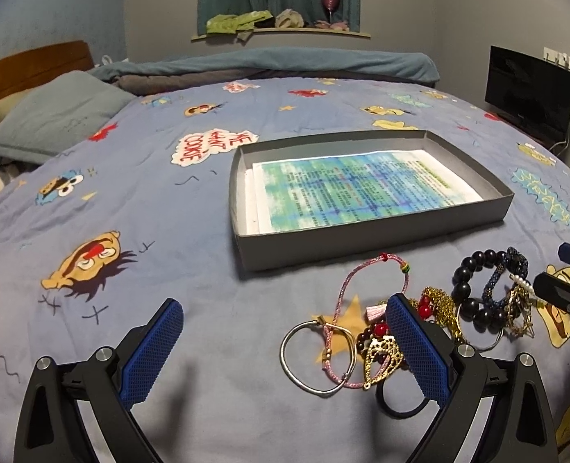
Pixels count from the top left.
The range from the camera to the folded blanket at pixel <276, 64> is 0.990 m.
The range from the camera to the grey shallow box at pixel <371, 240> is 0.189 m.
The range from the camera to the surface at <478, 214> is 0.195 m.
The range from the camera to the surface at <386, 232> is 0.186 m.
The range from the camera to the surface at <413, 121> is 0.496 m.
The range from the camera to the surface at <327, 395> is 0.124 m.
